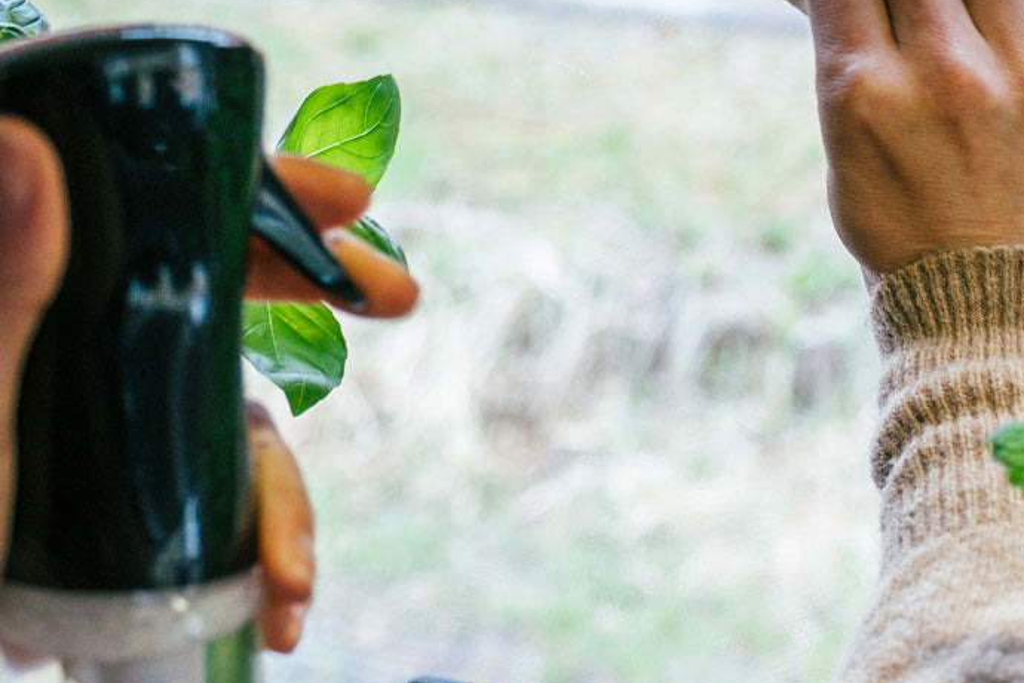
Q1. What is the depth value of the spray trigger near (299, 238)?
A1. 582 mm

